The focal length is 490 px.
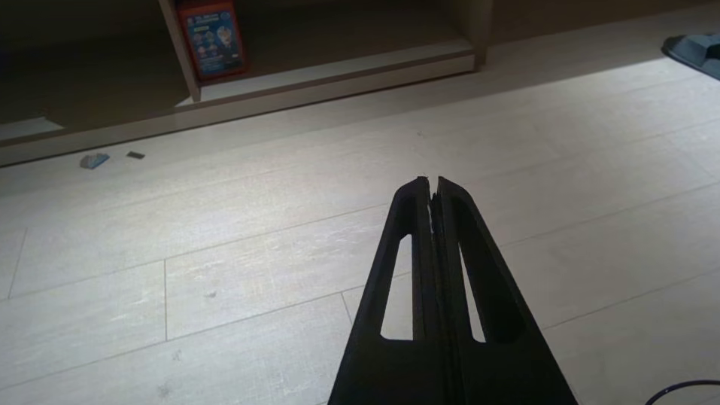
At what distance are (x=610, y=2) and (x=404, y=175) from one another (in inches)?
48.54

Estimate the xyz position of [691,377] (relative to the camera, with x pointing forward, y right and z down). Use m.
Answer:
(0.740, 0.528, 0.278)

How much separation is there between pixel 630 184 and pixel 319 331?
2.484 feet

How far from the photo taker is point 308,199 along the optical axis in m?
1.09

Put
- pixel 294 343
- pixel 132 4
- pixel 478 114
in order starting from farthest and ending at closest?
pixel 132 4 → pixel 478 114 → pixel 294 343

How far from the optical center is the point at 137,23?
5.117 ft

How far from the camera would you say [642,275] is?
0.89 metres

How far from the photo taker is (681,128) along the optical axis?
3.957ft

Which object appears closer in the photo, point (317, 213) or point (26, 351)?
point (26, 351)

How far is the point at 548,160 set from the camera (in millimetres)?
1143

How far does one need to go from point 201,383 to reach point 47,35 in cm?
126.0

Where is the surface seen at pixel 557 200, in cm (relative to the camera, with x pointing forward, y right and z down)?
(104.5, 43.1, -0.5)

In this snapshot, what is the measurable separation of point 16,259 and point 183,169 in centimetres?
37.6

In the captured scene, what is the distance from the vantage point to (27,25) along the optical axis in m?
1.49

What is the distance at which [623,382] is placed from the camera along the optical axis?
29.22 inches

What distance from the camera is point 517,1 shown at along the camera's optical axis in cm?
178.8

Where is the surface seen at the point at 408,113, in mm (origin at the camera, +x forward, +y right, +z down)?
(1313, 131, -239)

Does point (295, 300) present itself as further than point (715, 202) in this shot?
No

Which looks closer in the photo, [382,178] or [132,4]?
[382,178]

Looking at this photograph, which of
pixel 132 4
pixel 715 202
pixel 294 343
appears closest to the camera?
pixel 294 343

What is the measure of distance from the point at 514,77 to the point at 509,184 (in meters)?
0.48

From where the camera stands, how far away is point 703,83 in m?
1.35

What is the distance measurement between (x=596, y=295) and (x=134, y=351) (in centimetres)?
81.6
